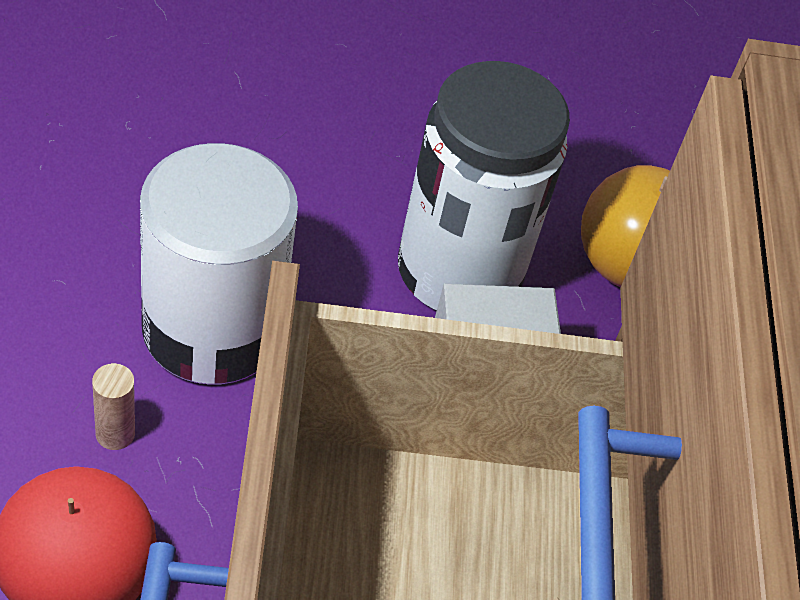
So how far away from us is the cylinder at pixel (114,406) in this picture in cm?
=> 69.6 centimetres
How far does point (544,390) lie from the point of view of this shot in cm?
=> 68.7 centimetres
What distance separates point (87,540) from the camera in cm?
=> 62.8 centimetres
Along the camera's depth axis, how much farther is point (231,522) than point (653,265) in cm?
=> 13.0 centimetres
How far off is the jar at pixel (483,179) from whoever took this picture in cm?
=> 71.2 centimetres
